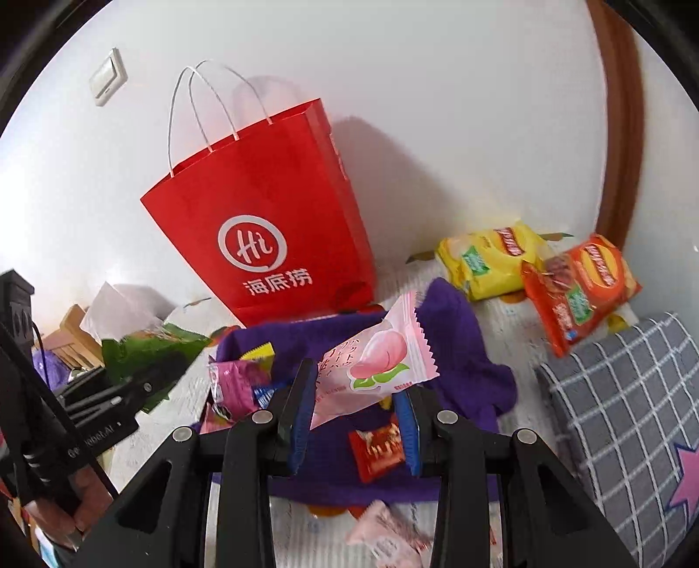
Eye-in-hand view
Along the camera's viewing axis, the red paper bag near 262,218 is 26.4 centimeters out.
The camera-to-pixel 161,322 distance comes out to 54.5 centimeters.
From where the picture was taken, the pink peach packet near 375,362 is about 10.5 centimeters away.
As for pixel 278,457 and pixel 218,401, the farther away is pixel 218,401.
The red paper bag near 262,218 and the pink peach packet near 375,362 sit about 22.0 centimeters from each other.
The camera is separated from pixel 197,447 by 6.3 centimeters.
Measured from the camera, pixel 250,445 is 6.4 centimeters away.
